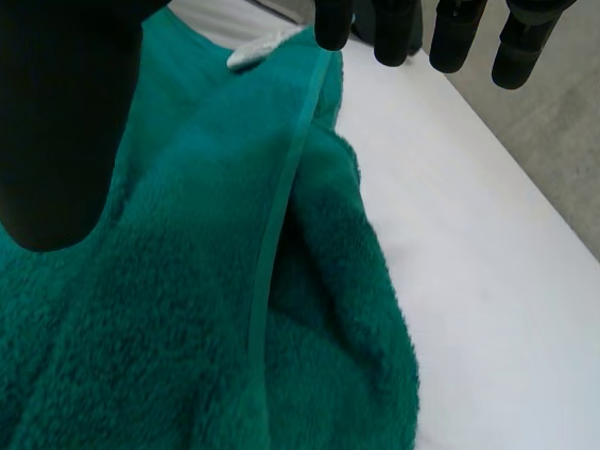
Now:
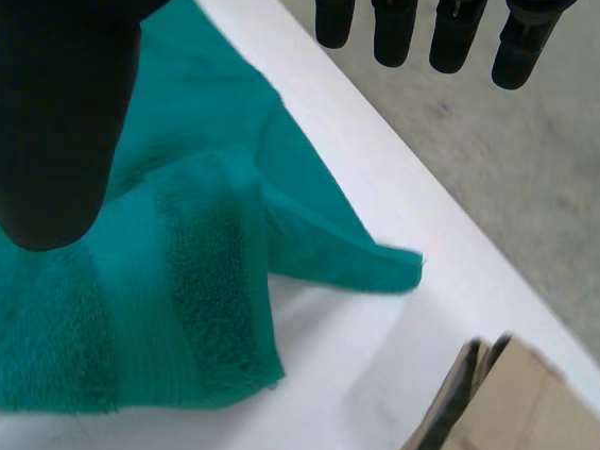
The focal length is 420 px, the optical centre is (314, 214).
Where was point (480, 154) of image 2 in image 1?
out of view
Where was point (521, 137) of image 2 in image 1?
out of view
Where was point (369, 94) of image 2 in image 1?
[550, 193]
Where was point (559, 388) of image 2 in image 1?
out of view
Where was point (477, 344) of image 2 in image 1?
out of view
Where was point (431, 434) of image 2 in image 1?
out of view
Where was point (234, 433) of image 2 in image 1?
out of view
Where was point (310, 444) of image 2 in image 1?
out of view
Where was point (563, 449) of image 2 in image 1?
out of view
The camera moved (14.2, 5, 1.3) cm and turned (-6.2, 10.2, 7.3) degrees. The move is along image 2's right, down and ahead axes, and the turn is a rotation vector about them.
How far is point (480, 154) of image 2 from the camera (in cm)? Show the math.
Match in image 1: out of view, so can't triangulate
Depth by eye ≈ 58.1 cm
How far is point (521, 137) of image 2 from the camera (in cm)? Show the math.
Match in image 1: out of view, so can't triangulate
Depth by eye ≈ 54.8 cm
